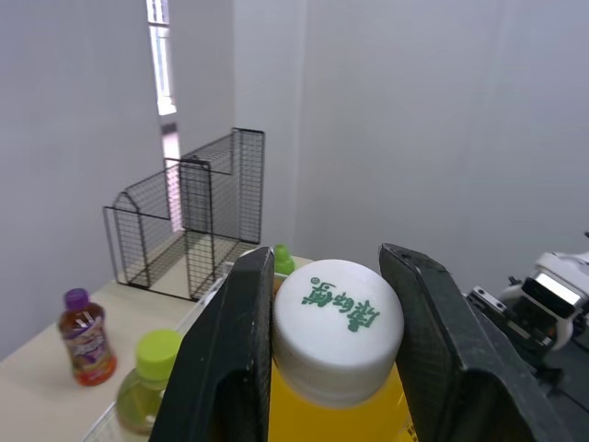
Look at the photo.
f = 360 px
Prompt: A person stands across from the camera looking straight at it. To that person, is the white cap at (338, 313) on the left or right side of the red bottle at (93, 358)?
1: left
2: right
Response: 1: left

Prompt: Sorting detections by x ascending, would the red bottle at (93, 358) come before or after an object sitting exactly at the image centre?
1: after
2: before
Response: 2: before

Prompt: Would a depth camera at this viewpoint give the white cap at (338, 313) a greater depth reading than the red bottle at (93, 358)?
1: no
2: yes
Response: 1: no

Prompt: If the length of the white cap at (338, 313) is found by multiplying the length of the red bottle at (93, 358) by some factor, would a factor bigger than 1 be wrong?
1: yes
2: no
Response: 1: yes

